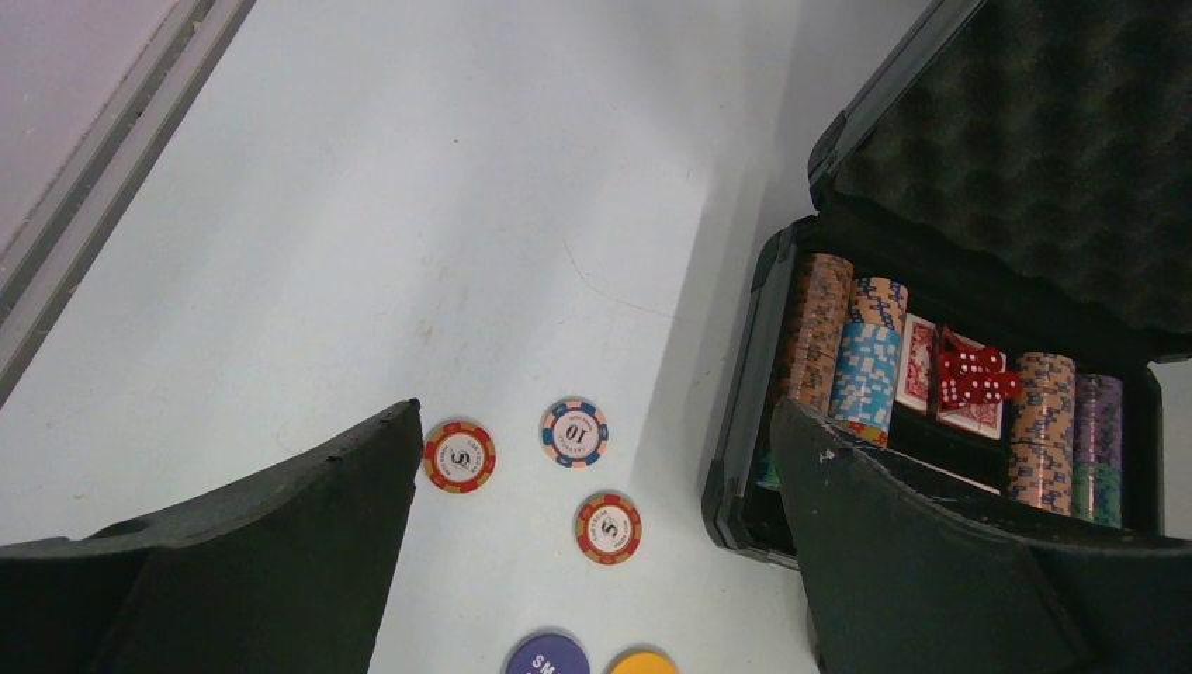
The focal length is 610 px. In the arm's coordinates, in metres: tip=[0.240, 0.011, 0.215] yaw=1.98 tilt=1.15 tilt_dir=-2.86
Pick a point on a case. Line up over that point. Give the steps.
Case: pixel (1000, 164)
Spot straight below the gripper: (501, 462)
Gap right in the image ~ 0.277 m
Gap up in the image ~ 0.169 m
Image right, in the arm's axes = (cos(yaw), sin(yaw)) = (cos(1.98), sin(1.98)) = (-0.398, 0.917)
Image up, in the arm's axes = (-sin(yaw), cos(yaw)) = (-0.917, -0.398)
Move = gap right * image right + gap up * image up = 0.277 * (-0.398, 0.917) + 0.169 * (-0.917, -0.398) = (-0.265, 0.187) m
Goal = tip + move = (0.240, 0.011) + (-0.265, 0.187) = (-0.025, 0.198) m
Distance to move = sqrt((-0.265)**2 + 0.187**2) = 0.324 m
Lined up before the move (within 0.02 m)? 0.324 >= 0.02, so no
